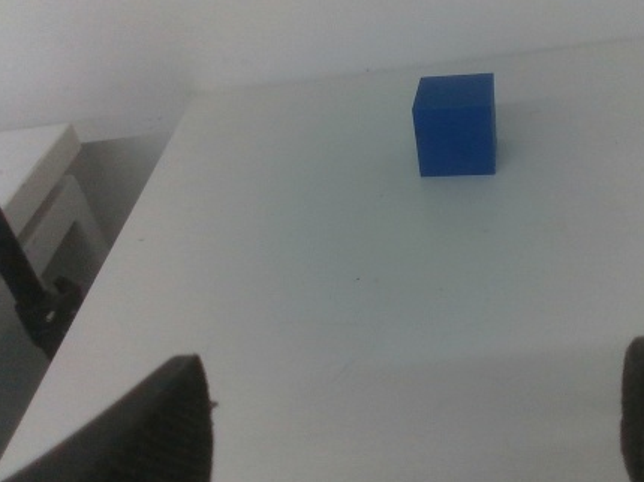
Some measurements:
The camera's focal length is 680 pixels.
Wider than 30 mm? I mean the blue cube at pixel (456,126).
Yes.
How far away does the blue cube at pixel (456,126) sit from the point where this was shot?
I'd say 409 mm.
